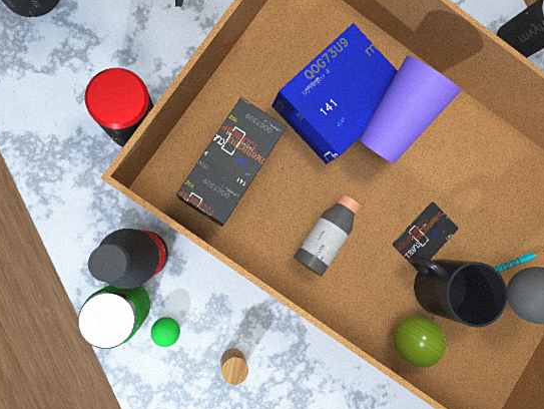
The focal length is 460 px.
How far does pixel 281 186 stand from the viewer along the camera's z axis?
622mm

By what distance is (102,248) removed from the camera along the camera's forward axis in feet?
1.198

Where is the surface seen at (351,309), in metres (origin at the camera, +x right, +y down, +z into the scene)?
(0.106, 0.141, 0.623)

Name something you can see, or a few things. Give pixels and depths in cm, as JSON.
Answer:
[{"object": "box", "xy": [230, 161], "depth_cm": 53.6}, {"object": "mug", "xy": [467, 291], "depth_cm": 64.1}, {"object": "can", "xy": [118, 102], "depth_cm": 48.3}, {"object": "ball", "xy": [539, 295], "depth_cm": 52.5}]

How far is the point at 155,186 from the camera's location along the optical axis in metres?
0.598

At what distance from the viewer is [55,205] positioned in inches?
22.89

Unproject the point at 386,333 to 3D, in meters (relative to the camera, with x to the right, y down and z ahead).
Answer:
(0.154, 0.174, 0.628)

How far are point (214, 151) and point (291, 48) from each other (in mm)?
207

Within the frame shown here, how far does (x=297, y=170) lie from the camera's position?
62.7 cm

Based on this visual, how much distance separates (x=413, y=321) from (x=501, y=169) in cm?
26.1

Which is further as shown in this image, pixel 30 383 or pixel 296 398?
pixel 30 383

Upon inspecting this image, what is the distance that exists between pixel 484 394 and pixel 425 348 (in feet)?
0.509

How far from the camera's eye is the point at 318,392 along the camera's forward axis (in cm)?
61.2

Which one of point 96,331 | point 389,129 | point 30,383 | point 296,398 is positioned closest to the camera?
point 96,331

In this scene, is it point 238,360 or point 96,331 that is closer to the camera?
point 96,331

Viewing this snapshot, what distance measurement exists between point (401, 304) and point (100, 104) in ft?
1.494

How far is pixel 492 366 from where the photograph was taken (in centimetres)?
64.6

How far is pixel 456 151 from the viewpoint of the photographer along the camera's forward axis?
26.07 inches
